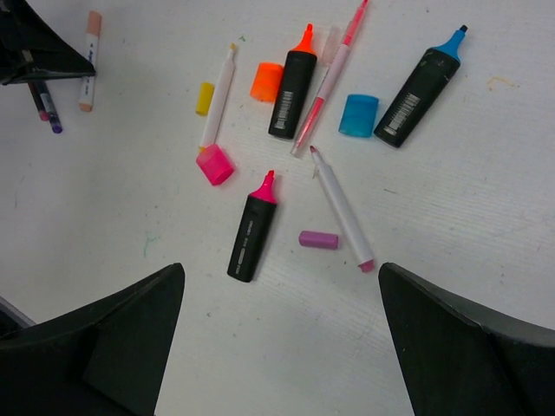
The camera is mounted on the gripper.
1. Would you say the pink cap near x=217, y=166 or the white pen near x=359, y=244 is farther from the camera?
pink cap
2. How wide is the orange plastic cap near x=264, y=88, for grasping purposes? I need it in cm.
2.4
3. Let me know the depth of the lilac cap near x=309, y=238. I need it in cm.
27.7
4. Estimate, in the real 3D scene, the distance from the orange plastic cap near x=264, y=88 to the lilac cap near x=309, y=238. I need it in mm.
139
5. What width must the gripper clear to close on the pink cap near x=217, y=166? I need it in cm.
2.6
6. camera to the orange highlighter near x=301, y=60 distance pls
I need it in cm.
28.6
